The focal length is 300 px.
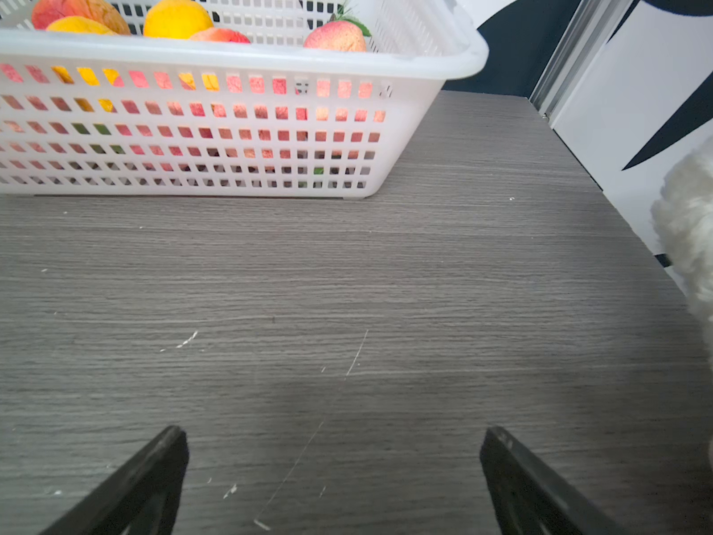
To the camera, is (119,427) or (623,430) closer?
(119,427)

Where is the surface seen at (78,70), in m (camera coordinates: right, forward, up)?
(-0.129, 0.133, 0.085)

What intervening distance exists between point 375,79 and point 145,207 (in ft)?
0.557

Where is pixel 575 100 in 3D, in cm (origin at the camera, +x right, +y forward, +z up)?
(29.0, 41.2, 20.6)

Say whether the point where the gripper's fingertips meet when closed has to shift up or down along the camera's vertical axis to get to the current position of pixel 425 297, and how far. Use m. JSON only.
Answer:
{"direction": "up", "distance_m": 0.034}

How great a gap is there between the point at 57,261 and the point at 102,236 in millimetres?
26

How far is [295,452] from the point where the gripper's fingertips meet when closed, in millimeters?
51

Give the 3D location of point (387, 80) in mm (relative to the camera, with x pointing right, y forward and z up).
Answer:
(15, 157, 90)

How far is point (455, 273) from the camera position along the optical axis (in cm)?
20.4

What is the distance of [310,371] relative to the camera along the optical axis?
15.3 centimetres

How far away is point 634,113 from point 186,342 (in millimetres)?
486

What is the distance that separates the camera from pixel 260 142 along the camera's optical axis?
0.587 ft

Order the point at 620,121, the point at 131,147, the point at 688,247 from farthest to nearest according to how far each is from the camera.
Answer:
the point at 620,121
the point at 131,147
the point at 688,247

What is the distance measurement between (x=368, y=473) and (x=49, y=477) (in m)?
0.132

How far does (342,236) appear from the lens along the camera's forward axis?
20.8 cm

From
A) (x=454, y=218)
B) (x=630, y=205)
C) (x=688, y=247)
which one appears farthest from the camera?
(x=630, y=205)

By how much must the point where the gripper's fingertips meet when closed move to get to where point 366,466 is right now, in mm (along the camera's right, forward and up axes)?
(8, 37, -31)

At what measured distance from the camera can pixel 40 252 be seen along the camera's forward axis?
0.171 meters

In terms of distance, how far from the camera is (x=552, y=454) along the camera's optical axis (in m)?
0.147

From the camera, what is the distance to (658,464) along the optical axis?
5.95 inches

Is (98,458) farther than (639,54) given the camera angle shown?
No

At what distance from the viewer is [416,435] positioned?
0.464ft

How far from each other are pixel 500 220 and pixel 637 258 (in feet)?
0.345

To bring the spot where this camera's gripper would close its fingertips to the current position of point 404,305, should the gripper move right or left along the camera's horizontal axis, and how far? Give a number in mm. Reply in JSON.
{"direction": "right", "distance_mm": 32}

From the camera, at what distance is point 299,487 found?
0.408 feet

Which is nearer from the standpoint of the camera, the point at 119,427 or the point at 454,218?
the point at 119,427

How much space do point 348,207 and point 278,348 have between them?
112 millimetres
